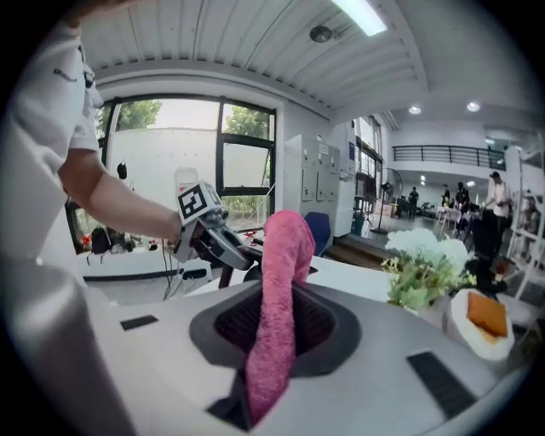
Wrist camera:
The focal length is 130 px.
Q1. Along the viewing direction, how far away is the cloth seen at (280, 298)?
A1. Roughly 8cm

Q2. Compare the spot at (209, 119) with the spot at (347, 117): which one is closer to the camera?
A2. The spot at (209, 119)

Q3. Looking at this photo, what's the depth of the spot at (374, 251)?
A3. Roughly 178cm

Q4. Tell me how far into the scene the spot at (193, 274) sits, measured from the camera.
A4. Roughly 121cm

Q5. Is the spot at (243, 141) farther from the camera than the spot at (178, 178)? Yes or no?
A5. Yes

